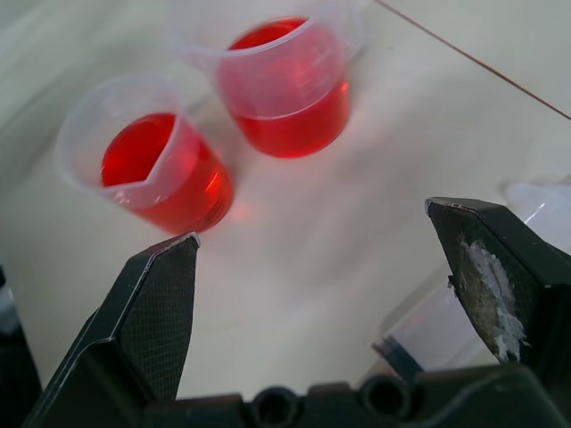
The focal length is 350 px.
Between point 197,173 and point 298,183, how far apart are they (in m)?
0.070

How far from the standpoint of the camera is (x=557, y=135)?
0.217 m

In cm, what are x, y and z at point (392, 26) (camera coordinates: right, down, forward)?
(8.8, -14.9, 27.9)

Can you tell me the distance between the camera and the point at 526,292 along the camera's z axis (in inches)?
2.40

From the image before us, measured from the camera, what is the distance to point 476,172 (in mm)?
216

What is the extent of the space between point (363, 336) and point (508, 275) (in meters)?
0.140

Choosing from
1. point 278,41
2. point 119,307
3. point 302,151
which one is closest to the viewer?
point 119,307

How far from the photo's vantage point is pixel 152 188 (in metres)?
0.184

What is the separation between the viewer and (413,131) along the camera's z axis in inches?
9.36

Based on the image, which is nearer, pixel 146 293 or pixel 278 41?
pixel 146 293

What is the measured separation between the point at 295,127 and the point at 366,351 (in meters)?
0.139

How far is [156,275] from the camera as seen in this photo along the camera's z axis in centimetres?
7.5

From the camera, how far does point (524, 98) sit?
0.760 ft

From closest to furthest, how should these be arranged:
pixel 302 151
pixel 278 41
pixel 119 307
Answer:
pixel 119 307, pixel 278 41, pixel 302 151

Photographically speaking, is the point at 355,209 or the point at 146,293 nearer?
the point at 146,293

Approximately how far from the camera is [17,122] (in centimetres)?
31.6

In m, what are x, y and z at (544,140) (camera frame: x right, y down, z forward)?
(0.163, -0.045, 0.217)

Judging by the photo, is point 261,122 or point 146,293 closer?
point 146,293

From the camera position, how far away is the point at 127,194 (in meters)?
0.180

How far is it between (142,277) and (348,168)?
18.7 centimetres

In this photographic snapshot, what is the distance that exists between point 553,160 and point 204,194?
21.2cm

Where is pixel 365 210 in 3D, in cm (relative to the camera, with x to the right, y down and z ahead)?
(5.3, -0.2, 22.3)
